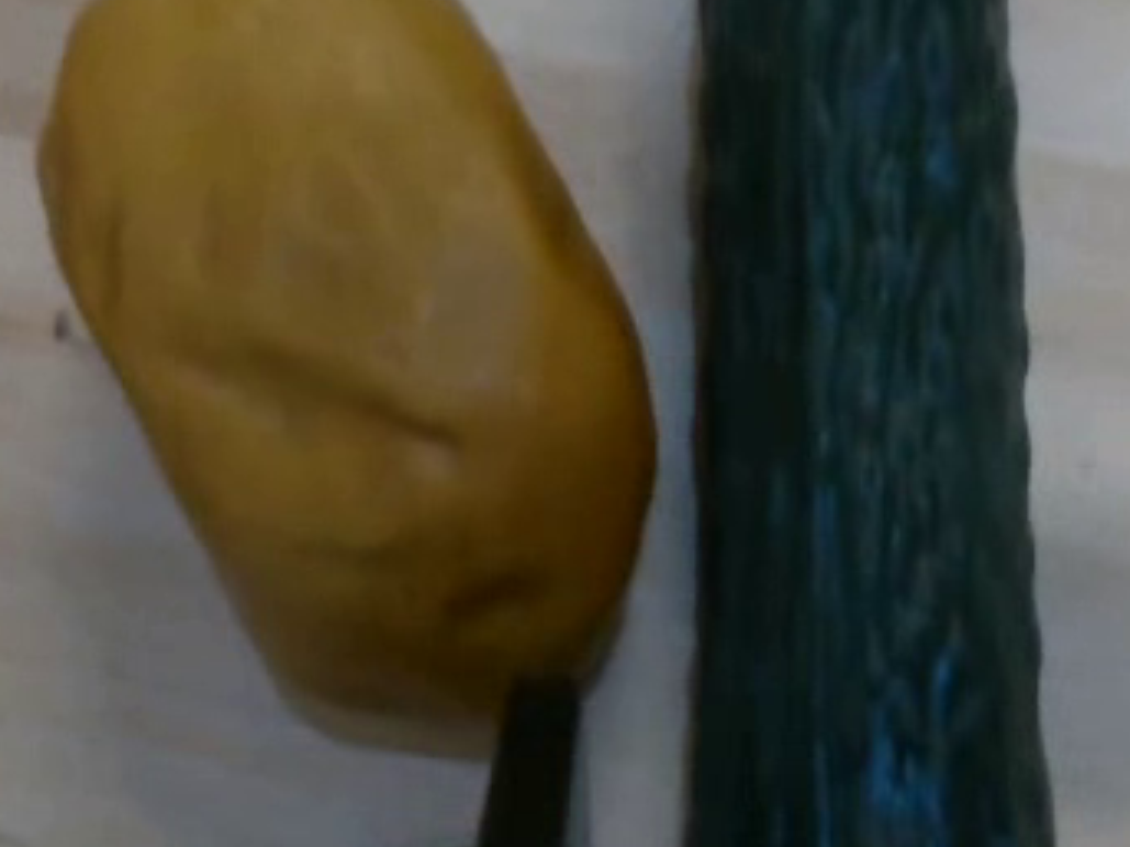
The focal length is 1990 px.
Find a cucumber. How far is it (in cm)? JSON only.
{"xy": [871, 792], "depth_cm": 18.9}
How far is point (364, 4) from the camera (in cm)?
20.7
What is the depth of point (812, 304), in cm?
20.3
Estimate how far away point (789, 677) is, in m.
0.196
